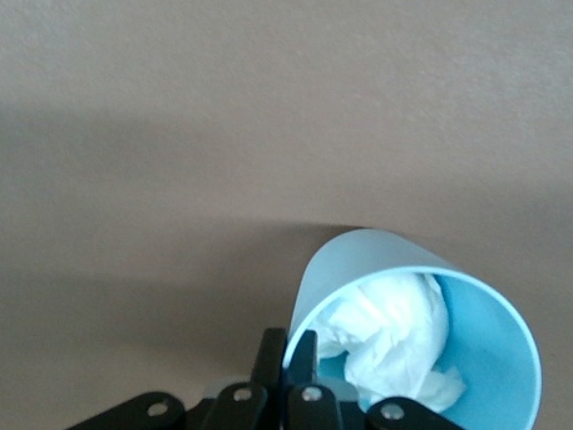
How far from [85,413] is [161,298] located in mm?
62

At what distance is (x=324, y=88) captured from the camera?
19.4cm

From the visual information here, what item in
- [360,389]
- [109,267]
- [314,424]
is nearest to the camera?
[314,424]

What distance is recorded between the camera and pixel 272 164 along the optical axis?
0.200 meters

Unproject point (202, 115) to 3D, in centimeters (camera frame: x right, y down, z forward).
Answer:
(-3.3, -4.0, 19.5)

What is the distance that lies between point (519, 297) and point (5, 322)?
0.222 meters

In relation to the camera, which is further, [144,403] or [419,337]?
[419,337]

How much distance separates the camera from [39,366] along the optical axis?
0.216 m

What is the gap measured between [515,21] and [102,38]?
0.542ft

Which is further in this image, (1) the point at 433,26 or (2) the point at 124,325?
(2) the point at 124,325

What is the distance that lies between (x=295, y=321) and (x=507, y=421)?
7.1 centimetres

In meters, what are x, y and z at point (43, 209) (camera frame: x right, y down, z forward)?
(-0.098, -0.002, 0.202)

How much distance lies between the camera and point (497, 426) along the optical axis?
5.80 inches

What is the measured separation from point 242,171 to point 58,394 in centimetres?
12.6

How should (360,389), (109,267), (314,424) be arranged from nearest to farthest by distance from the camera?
(314,424)
(360,389)
(109,267)

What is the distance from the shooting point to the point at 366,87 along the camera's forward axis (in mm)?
194

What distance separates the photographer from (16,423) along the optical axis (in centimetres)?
22.2

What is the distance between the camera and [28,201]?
0.659 ft

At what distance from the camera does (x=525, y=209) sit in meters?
0.206

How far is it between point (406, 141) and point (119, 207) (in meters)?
0.121

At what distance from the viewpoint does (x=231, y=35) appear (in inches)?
7.42

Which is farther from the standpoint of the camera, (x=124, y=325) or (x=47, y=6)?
(x=124, y=325)

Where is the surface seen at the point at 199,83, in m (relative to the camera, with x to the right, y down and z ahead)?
(-0.034, -0.052, 0.192)
